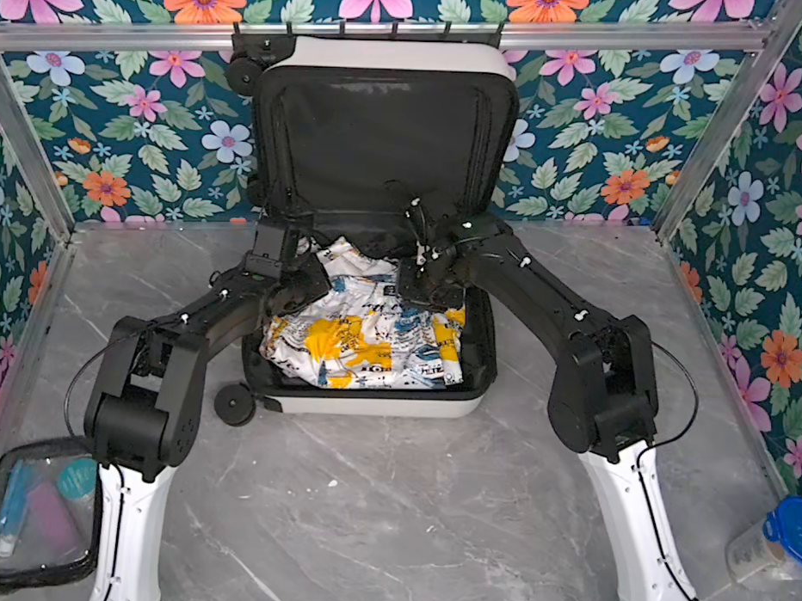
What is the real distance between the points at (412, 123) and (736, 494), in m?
0.705
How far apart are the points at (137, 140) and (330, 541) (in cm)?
73.2
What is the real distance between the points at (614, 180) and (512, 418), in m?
0.518
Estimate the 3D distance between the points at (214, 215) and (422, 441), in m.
0.596
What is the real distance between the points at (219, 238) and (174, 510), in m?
0.536
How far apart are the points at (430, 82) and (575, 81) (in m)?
0.312
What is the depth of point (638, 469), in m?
0.633
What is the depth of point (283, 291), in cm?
83.4
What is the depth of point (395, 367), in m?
0.926
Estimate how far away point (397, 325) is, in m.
0.982
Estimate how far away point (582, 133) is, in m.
1.105
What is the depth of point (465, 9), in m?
0.928
